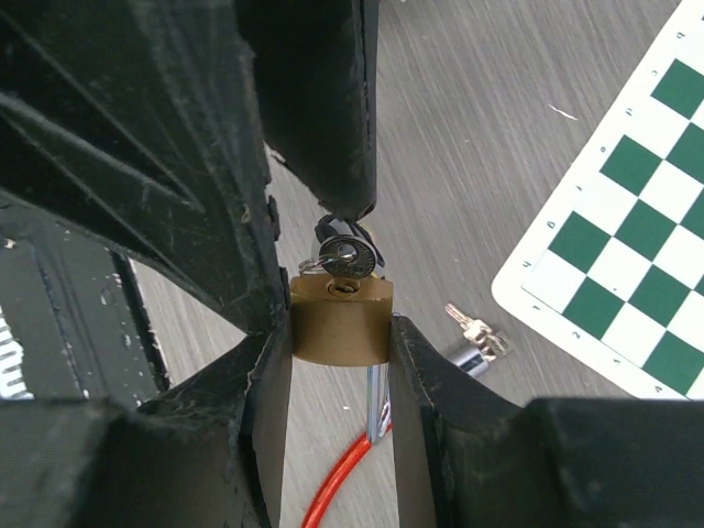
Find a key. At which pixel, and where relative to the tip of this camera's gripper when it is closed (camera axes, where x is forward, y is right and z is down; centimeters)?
(345, 259), offset (-0.7, 0.1, -1.9)

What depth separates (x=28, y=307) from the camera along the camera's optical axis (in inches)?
15.51

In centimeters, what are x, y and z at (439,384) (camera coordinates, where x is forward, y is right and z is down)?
(8.8, 1.6, 2.2)

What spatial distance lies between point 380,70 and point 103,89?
346 millimetres

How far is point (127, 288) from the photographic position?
0.394 metres

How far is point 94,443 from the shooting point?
0.039m

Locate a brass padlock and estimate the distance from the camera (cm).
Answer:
(340, 314), 13.4 cm

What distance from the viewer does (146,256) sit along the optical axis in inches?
4.04

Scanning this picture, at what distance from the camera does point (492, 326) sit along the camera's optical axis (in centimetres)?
37.8

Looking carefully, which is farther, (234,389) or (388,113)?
(388,113)

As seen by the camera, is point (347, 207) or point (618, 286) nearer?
point (347, 207)

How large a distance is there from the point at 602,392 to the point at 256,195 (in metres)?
0.373

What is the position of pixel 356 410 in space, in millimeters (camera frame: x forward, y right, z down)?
(380, 4, 117)

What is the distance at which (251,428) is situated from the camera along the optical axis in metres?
0.082

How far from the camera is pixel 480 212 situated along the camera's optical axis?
1.252 feet

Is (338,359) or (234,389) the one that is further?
(338,359)

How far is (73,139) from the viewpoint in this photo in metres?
0.080

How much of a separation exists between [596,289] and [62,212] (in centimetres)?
37.6

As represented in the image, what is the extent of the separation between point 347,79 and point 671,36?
0.393m
